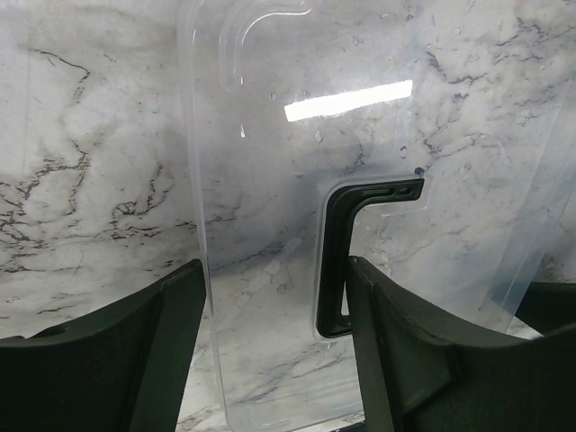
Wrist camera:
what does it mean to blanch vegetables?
boil briefly, then chill in ice water
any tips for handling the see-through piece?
Grip it gently by an edge, since thin clear plastic can flex or scratch.
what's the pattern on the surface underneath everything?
It's a pale marble look with dark, branching veins.
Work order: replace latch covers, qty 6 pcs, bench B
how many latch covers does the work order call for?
It calls for 6 pcs.
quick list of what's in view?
clear plastic panel, black bracket-shaped part, marbled surface, dark gripper fingers
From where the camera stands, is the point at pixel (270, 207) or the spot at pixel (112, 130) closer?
The spot at pixel (112, 130)
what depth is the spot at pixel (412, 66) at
133 millimetres
